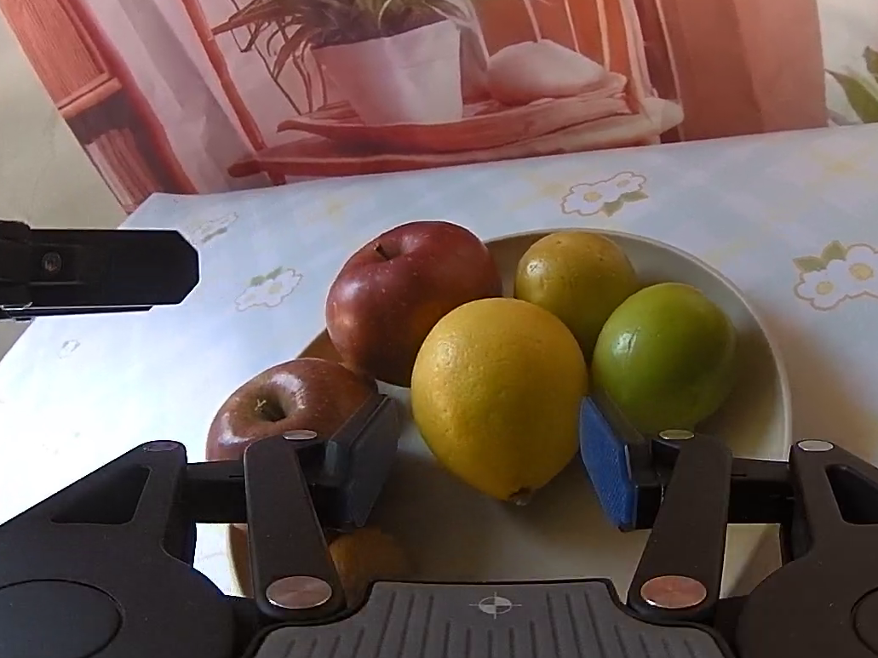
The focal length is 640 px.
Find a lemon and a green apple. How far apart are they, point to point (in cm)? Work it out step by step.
Lemon: pixel (500, 374), depth: about 18.0 cm
Green apple: pixel (666, 347), depth: about 18.0 cm
Gap across the image: about 4.9 cm
Depth gap = 18.0 - 18.0 = 0.0 cm
Distance = sqrt(gap across the image^2 + depth gap^2) = sqrt(4.9^2 + 0.0^2) = 4.9 cm
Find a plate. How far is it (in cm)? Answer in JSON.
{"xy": [453, 532], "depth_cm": 20.1}
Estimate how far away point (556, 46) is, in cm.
44.5
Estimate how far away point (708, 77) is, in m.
0.434
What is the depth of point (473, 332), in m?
0.190
